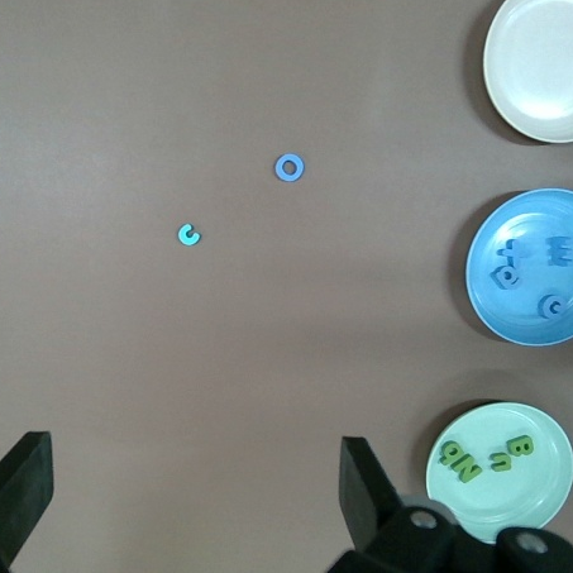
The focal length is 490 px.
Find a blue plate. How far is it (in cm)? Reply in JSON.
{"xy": [543, 268], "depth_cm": 62.4}
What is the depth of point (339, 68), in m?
0.592
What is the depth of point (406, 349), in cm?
64.0
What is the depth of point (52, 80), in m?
0.583
